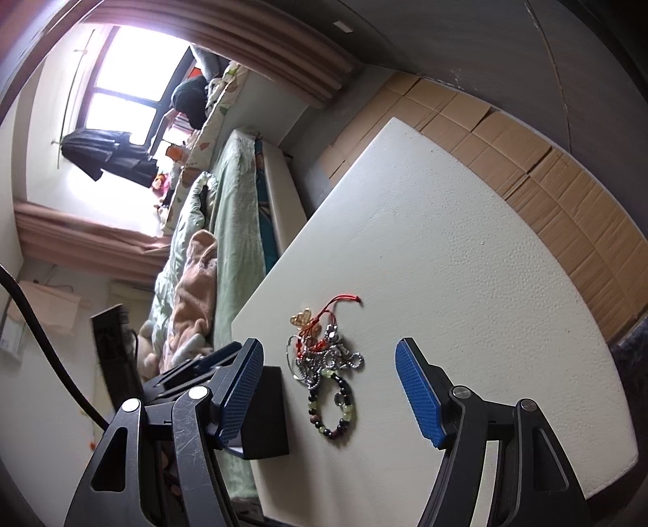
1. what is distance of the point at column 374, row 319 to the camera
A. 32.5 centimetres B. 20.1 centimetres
B
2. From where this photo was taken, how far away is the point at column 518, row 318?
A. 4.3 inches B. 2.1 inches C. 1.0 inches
A
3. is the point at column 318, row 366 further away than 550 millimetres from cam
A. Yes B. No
B
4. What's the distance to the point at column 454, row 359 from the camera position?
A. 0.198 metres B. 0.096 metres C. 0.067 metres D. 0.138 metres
D
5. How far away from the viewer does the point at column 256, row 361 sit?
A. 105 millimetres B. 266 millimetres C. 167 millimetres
A
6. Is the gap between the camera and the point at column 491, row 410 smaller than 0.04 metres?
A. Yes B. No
B
